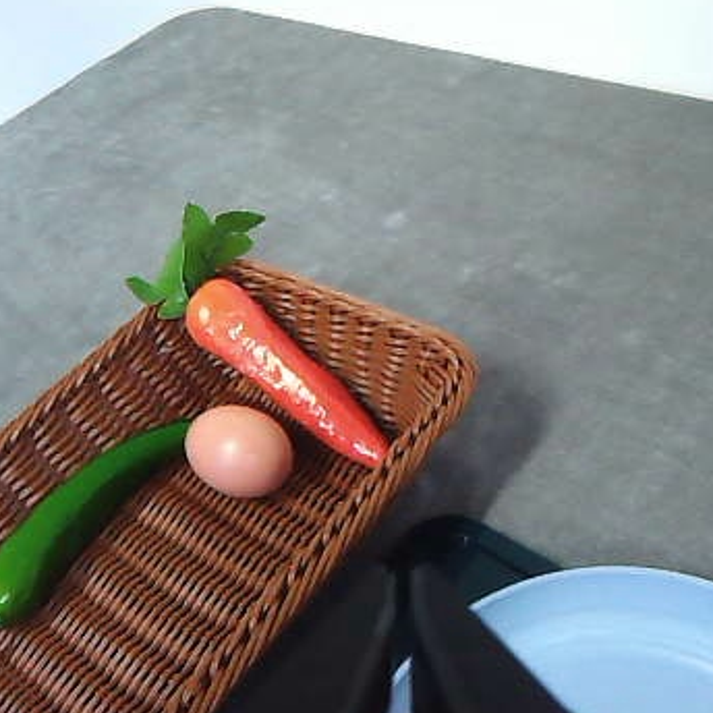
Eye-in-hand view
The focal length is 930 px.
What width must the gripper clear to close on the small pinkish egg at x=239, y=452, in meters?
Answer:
0.053 m.
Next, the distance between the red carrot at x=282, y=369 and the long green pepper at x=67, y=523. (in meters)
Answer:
0.124 m.
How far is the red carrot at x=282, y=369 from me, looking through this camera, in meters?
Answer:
0.466 m.
